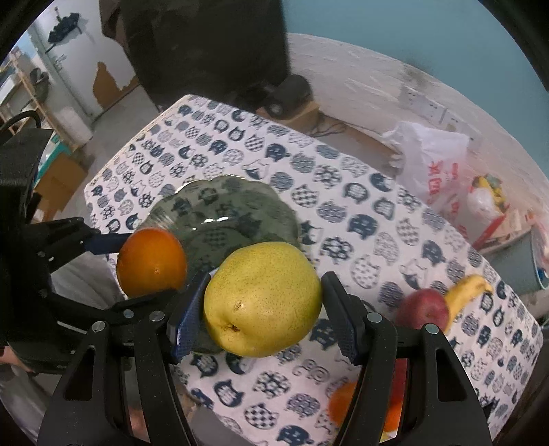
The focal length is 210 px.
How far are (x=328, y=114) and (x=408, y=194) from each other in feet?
2.471

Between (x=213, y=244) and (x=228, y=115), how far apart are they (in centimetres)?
28.9

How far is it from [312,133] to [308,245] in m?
0.763

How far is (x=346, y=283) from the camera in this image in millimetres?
230

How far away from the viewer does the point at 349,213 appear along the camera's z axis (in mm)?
277

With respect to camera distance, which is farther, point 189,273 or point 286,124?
point 286,124

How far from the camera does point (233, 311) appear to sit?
0.084m

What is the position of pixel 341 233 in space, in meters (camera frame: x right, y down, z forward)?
(0.099, 0.014, 0.265)

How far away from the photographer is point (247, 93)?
29.14 inches

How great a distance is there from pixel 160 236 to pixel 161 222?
0.202 m

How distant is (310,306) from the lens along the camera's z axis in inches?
3.58

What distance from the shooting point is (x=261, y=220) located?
316mm

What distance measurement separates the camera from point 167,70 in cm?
51.4

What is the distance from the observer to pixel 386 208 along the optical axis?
25.9 cm

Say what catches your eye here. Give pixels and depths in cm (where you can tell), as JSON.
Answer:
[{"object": "yellow-green pear", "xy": [263, 298], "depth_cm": 8.5}, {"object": "banana", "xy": [466, 291]}, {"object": "red apple", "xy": [423, 308], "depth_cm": 16.8}, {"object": "orange", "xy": [151, 262], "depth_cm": 13.7}, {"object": "plate", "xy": [237, 212], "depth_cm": 33.2}]

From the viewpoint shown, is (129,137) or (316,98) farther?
(129,137)

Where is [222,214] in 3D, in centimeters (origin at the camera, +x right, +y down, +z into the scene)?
(-7.0, -1.2, 33.6)

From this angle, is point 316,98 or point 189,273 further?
point 316,98
